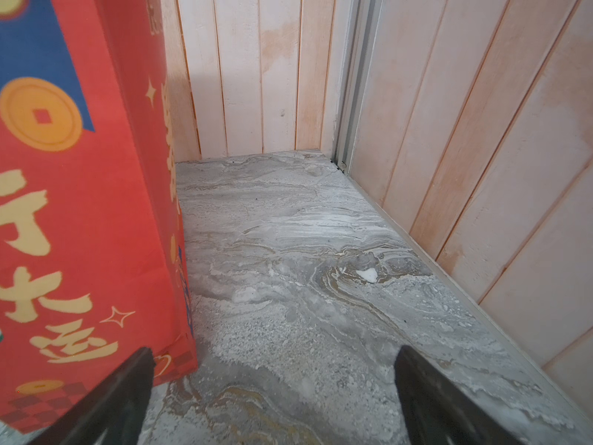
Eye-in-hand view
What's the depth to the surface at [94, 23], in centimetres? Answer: 6.5 cm
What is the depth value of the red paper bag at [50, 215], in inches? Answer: 3.3 in
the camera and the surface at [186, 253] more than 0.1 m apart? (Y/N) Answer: Y
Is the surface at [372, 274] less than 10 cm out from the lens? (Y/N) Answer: N
